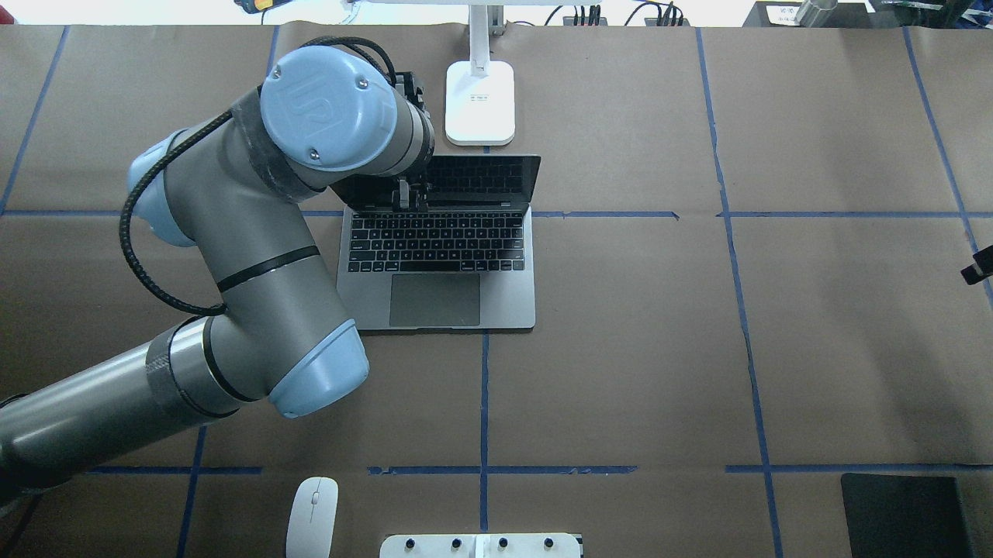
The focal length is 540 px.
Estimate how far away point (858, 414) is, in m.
0.790
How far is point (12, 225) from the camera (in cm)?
87.9
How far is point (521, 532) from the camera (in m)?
0.714
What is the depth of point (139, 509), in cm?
73.2
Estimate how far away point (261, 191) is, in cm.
37.3
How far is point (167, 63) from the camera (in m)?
1.000
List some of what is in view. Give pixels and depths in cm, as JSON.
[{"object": "silver metal cylinder", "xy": [811, 13], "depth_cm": 107.6}]
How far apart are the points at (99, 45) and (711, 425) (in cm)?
126.4
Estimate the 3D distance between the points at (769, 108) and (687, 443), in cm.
62.0
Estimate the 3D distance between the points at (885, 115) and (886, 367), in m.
0.473
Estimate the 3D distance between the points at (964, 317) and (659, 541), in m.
0.600
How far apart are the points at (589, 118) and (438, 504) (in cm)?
68.4
